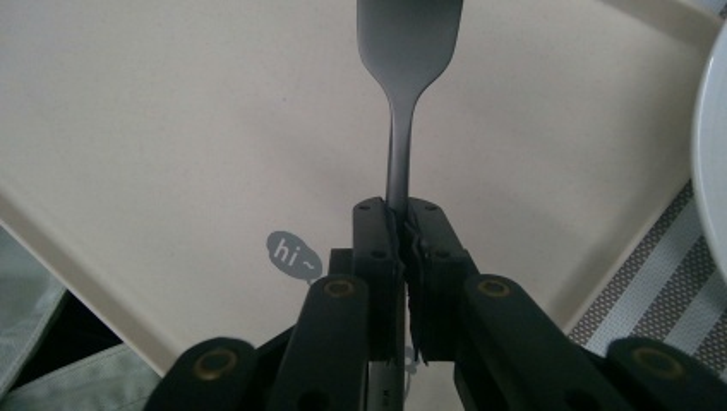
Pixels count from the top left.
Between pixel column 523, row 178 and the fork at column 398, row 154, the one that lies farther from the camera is pixel column 523, row 178.
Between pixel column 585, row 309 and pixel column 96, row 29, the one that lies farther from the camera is pixel column 96, row 29.
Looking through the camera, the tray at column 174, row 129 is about 20.2 centimeters away.
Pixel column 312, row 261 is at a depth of 18.3 centimeters.
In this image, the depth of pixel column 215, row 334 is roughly 19.0 centimeters.
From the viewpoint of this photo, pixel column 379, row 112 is 18.1 centimeters away.
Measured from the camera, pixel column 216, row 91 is 19.8 centimeters away.
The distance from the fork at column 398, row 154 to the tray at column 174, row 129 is 15.7 centimeters.
